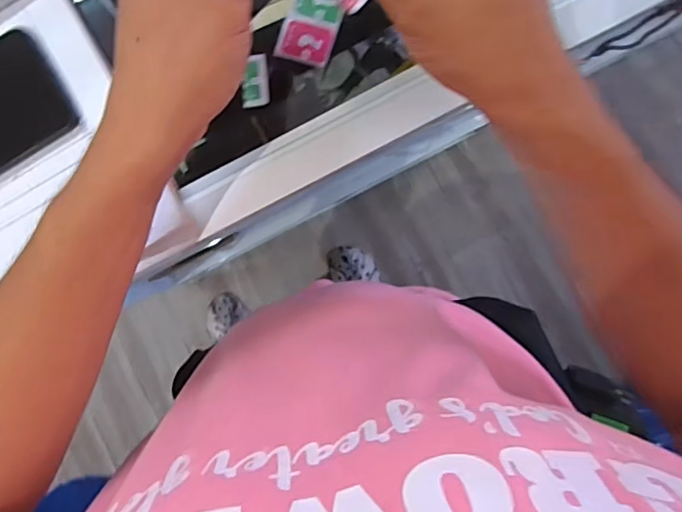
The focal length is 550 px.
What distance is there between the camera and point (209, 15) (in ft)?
0.723

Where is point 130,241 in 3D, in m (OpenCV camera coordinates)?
(-0.111, -0.008, 0.277)

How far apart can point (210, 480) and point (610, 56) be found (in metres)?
1.429

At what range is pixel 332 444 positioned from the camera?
0.842 ft

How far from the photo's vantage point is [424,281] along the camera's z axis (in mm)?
1429

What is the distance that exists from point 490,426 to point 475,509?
0.041 m

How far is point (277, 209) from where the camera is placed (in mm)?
1114

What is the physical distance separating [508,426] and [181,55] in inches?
8.10

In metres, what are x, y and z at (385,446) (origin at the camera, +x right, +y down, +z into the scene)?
(0.016, 0.077, 0.245)

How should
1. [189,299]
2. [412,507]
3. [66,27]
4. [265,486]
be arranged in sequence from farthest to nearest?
[189,299] > [66,27] > [265,486] > [412,507]

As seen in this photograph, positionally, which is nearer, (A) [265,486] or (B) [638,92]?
(A) [265,486]

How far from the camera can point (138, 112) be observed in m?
0.230

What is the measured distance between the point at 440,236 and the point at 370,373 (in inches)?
44.16

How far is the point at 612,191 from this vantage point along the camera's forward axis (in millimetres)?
293

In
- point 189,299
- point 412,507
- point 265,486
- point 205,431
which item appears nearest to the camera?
point 412,507

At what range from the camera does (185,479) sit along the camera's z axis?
0.247 meters

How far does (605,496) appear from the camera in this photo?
21.9cm

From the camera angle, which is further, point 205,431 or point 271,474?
point 205,431

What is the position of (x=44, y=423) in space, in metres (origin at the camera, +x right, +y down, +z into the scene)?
(-0.157, 0.087, 0.284)

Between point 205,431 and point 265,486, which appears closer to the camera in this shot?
point 265,486

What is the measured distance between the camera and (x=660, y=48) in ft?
4.519

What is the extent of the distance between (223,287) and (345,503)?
124.2 cm

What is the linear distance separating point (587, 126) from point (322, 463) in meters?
0.189
